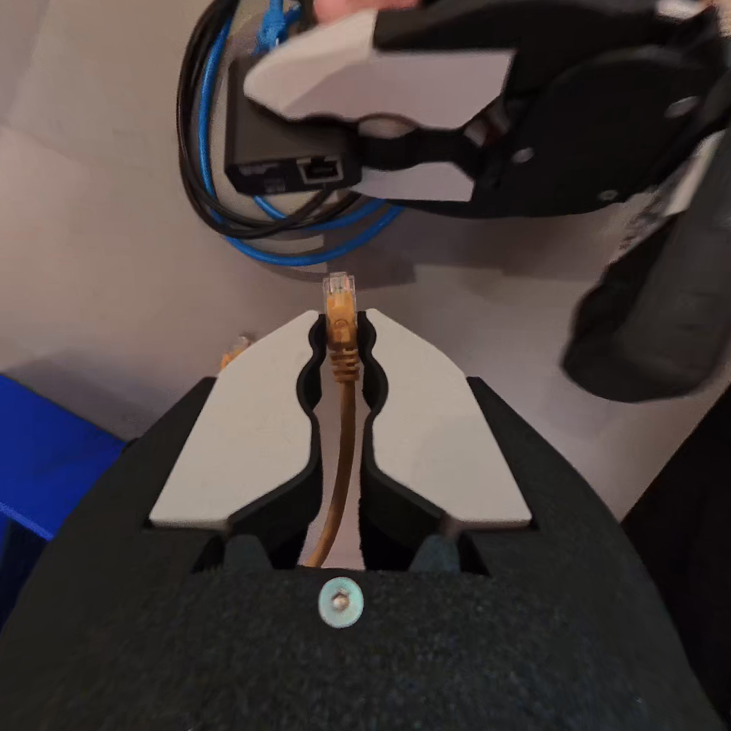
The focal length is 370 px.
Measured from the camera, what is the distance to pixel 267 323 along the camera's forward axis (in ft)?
0.823

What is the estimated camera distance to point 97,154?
0.824 ft

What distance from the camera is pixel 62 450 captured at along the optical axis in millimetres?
237

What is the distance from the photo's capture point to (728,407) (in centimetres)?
22.6

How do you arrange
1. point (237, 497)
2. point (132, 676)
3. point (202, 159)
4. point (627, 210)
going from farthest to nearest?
point (202, 159) → point (627, 210) → point (237, 497) → point (132, 676)

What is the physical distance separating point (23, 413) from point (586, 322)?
13.54 inches

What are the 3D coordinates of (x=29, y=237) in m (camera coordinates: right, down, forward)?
(-0.262, -0.102, 0.269)

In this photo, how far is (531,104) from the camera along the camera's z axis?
11.3cm

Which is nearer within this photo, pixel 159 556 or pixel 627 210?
pixel 159 556

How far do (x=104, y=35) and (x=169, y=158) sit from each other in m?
0.100

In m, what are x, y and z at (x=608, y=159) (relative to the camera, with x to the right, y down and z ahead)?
(0.084, -0.073, 0.130)

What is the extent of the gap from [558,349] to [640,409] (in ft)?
0.181

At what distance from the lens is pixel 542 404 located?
9.10 inches

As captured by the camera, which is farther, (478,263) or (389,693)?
(478,263)

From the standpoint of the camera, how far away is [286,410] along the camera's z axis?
0.278 ft

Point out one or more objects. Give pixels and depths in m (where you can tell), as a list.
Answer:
- orange ethernet cord (342,347)
- switch (282,145): 0.132 m

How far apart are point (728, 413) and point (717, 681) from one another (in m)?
0.188

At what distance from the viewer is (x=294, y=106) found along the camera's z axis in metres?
0.125
